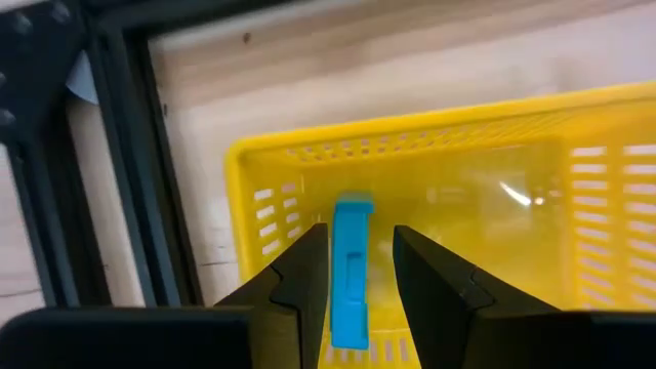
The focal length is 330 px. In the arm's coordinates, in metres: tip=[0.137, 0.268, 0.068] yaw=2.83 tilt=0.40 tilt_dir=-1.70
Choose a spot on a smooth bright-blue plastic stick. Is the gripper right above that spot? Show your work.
Smooth bright-blue plastic stick: at (350, 269)
Going straight down, the gripper lands at: (360, 238)
Offset right in the picture ≈ -0.004 m
Offset up in the picture ≈ -0.013 m
Picture right, in the arm's axes = (cos(yaw), sin(yaw)) = (cos(2.83), sin(2.83)) = (-0.952, 0.307)
Picture up, in the arm's axes = (-sin(yaw), cos(yaw)) = (-0.307, -0.952)
Move = offset right × picture right + offset up × picture up = -0.004 × (-0.952, 0.307) + (-0.013) × (-0.307, -0.952) = (0.008, 0.011) m
Goal = tip + move = (0.137, 0.268) + (0.008, 0.011) = (0.145, 0.279) m
Length of the move = √(0.008² + 0.011²) = 0.014 m
Lined up (within 0.02 m)? 0.014 < 0.02, so yes
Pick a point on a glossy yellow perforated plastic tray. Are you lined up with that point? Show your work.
Glossy yellow perforated plastic tray: at (533, 154)
Going straight down, the gripper lands at: (360, 238)
Offset right in the picture ≈ 0.080 m
Offset up in the picture ≈ 0.036 m
Picture right, in the arm's axes = (cos(yaw), sin(yaw)) = (cos(2.83), sin(2.83)) = (-0.952, 0.307)
Picture up, in the arm's axes = (-sin(yaw), cos(yaw)) = (-0.307, -0.952)
Move = offset right × picture right + offset up × picture up = 0.080 × (-0.952, 0.307) + 0.036 × (-0.307, -0.952) = (-0.087, -0.010) m
Goal = tip + move = (0.137, 0.268) + (-0.087, -0.010) = (0.050, 0.258) m
Length of the move = √((-0.087)² + (-0.010)²) = 0.088 m
Lined up (within 0.02 m)? 0.088 ≥ 0.02, so no
